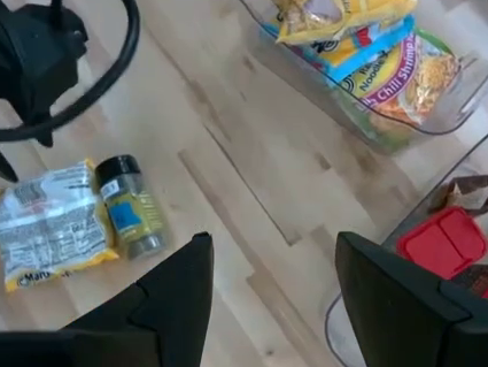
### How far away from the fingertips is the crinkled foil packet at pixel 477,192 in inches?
10

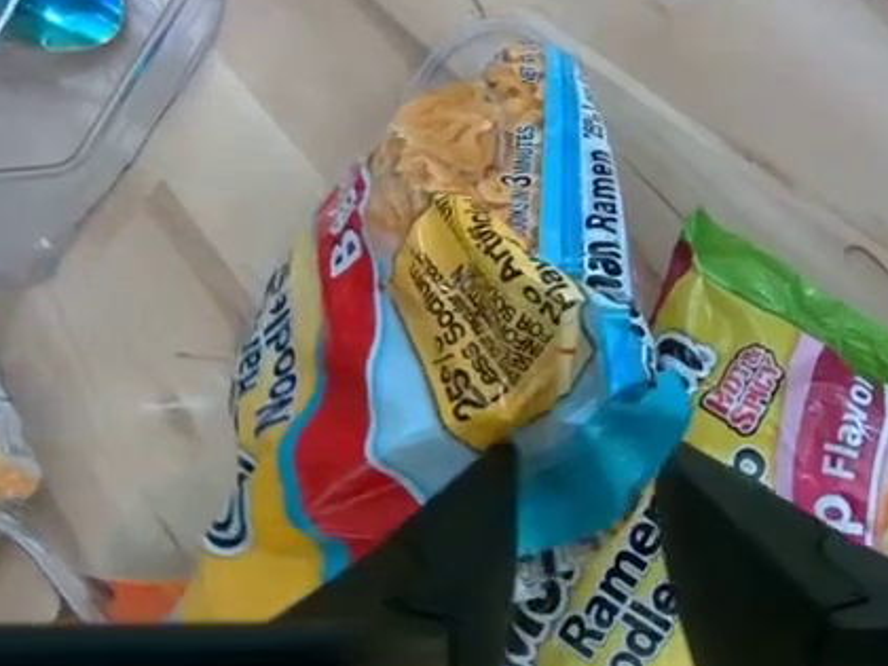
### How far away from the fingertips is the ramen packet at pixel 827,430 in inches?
2

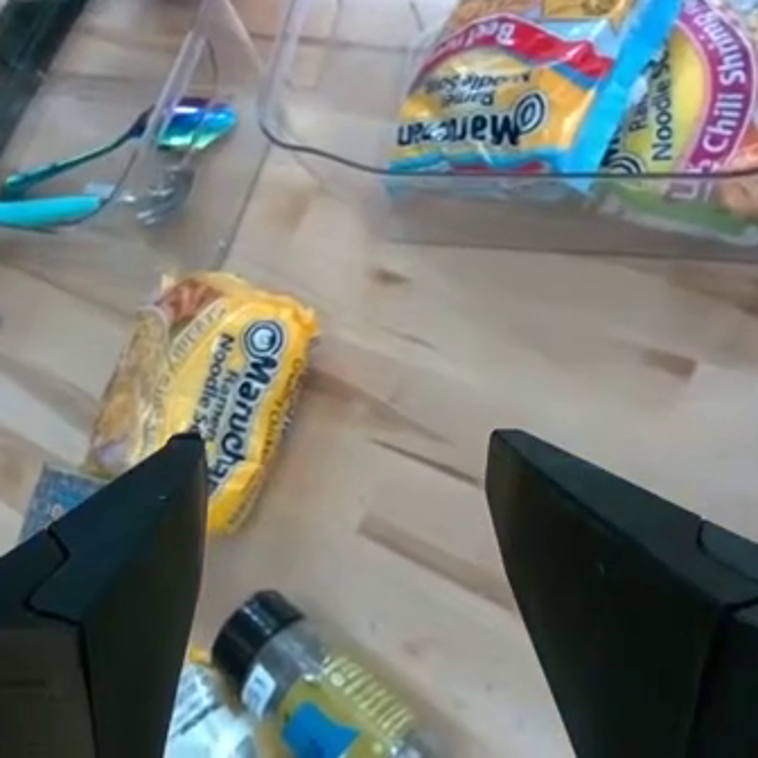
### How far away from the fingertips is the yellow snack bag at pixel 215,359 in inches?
10

